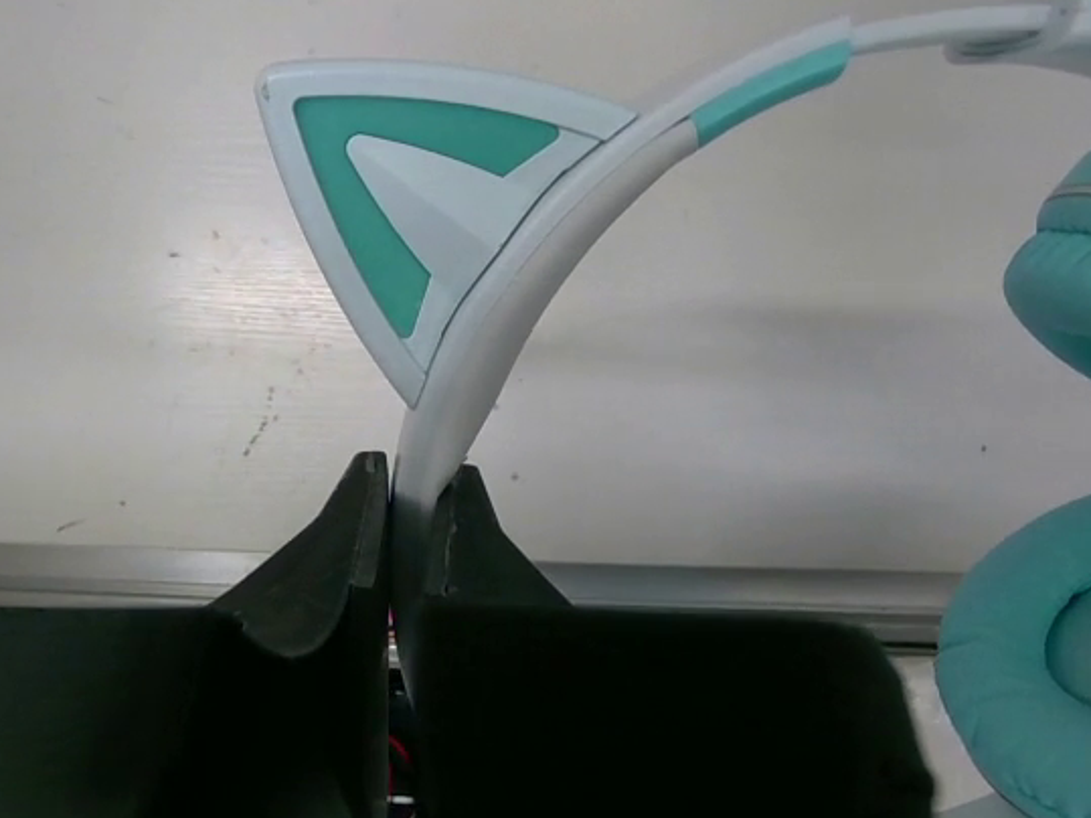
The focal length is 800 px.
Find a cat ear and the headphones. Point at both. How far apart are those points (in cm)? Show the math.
Cat ear: pixel (415, 167), depth: about 11.5 cm
Headphones: pixel (450, 191), depth: about 11.6 cm
Difference in the image plane: about 0.6 cm
Depth difference = 11.6 - 11.5 = 0.1 cm
Straight-line distance = sqrt(difference in the image plane^2 + depth difference^2) = sqrt(0.6^2 + 0.1^2) = 0.6 cm
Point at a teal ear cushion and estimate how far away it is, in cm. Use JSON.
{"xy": [1031, 733], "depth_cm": 14.6}
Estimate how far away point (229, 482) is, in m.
0.432
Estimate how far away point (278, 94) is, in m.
0.111
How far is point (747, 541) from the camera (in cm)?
41.7
